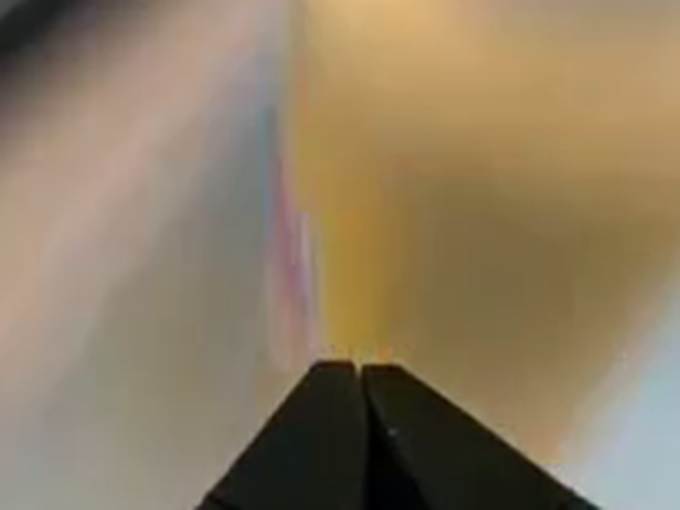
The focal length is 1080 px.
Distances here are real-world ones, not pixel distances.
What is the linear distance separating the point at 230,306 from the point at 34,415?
4.6 centimetres

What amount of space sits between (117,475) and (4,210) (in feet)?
0.222

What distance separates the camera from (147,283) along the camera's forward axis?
8.98 inches

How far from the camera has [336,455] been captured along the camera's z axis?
83 mm

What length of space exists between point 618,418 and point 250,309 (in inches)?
3.08

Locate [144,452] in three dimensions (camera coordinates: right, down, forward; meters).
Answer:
(-0.038, 0.038, 0.207)

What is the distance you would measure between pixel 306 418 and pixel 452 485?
0.017 m

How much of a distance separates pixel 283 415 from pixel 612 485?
0.137 metres

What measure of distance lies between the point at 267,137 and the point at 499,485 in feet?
0.599

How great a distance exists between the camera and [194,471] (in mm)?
206

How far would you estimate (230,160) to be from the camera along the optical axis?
24.8 centimetres

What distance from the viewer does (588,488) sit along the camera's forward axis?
0.697 ft

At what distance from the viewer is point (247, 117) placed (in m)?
0.255

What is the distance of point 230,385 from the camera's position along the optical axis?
0.711ft

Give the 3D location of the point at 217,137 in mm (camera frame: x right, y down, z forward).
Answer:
(-29, -28, 251)

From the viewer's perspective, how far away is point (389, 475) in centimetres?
8.5

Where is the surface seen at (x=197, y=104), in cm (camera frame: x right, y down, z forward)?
(-3.4, -3.6, 25.5)

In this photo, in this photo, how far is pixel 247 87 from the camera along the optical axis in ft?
0.854
